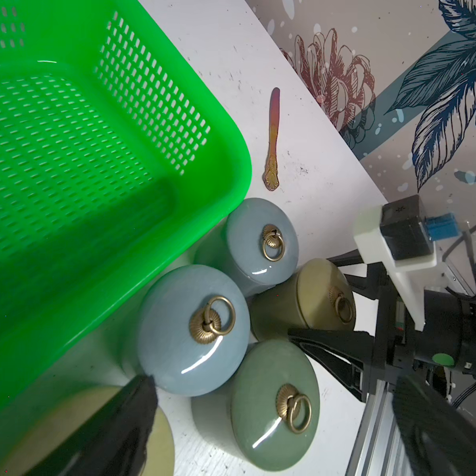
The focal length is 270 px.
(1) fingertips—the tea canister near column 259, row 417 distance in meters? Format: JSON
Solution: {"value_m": 0.108}
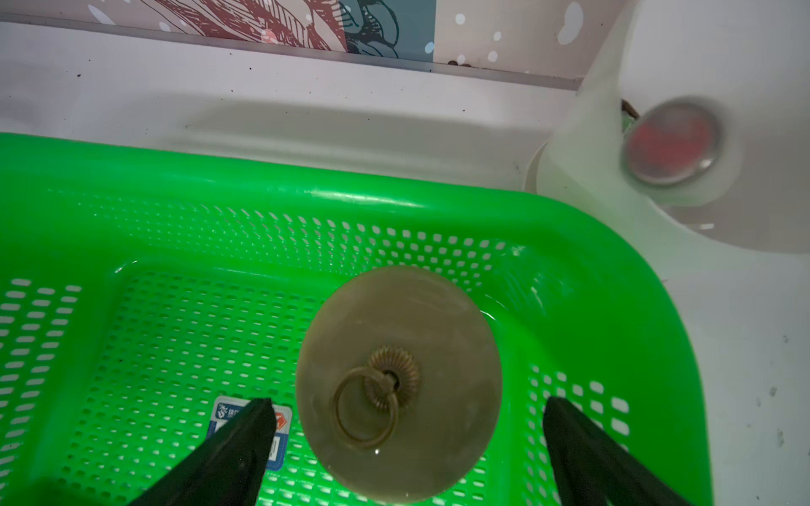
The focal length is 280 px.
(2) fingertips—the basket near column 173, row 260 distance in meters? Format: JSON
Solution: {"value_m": 0.222}
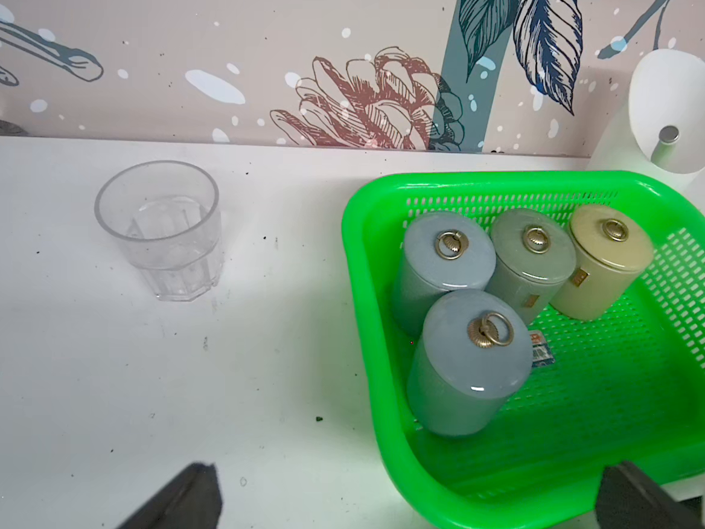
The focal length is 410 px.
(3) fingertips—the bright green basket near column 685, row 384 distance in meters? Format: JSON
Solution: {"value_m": 0.416}
